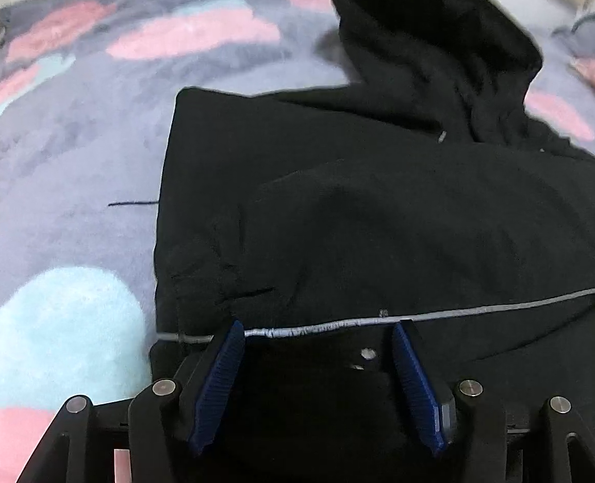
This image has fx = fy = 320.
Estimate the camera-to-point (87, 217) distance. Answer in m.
0.162m

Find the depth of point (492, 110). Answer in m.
0.248m

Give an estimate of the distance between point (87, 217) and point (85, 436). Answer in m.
0.145m

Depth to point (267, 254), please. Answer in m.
0.128m

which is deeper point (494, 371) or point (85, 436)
point (494, 371)

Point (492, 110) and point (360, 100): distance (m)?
0.149m

